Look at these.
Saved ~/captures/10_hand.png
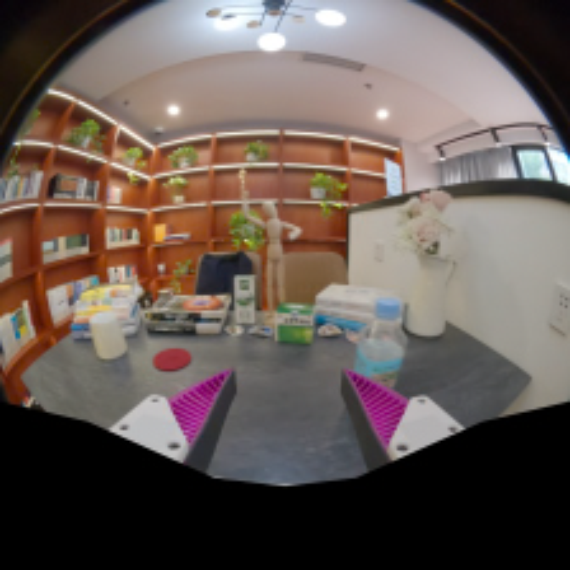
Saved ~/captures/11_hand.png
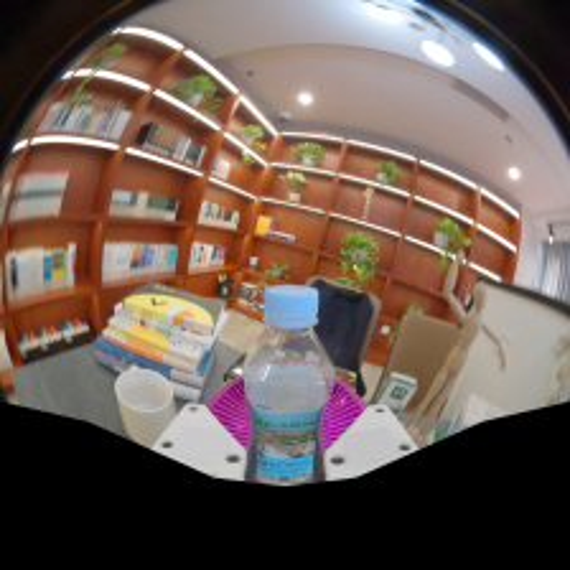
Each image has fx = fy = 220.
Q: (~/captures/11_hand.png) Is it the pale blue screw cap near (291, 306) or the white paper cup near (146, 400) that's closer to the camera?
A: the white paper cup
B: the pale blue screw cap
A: B
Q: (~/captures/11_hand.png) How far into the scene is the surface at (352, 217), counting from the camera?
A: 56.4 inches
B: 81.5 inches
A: B
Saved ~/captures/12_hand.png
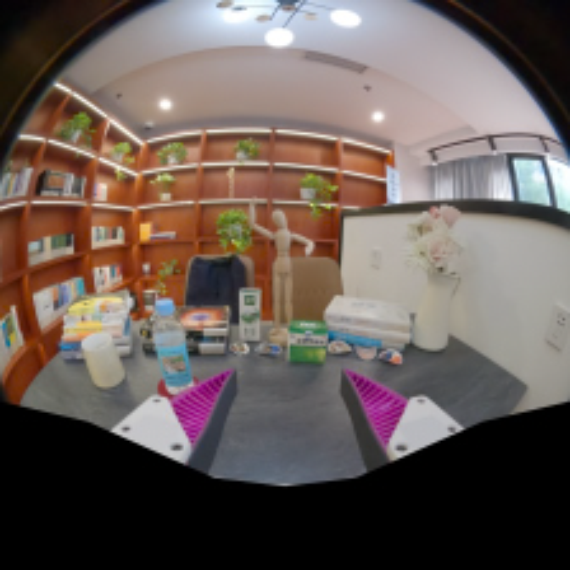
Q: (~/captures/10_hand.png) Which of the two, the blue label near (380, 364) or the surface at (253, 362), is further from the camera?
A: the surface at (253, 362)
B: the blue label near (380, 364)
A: A
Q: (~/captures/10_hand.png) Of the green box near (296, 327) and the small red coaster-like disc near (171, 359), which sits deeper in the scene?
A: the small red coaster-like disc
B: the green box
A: B
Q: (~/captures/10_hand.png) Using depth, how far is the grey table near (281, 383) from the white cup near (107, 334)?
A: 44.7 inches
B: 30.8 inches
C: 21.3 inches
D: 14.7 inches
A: D
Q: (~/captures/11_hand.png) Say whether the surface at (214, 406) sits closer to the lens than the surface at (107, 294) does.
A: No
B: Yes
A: B
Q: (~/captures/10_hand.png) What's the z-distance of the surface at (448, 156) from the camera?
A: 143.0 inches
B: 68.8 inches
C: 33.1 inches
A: B
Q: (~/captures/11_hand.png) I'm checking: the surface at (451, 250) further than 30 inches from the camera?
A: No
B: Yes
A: B
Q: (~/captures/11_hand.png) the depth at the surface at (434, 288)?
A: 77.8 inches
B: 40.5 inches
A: A
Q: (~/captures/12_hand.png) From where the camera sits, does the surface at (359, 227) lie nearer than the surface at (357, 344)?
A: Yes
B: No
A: B
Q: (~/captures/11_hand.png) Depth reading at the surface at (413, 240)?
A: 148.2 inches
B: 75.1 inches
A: B
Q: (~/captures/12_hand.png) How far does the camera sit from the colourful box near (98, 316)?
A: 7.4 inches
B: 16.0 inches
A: B
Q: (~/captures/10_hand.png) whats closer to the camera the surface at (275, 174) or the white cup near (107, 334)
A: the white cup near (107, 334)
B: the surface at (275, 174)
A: A
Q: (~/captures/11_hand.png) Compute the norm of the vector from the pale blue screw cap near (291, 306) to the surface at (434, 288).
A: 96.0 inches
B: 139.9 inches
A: A
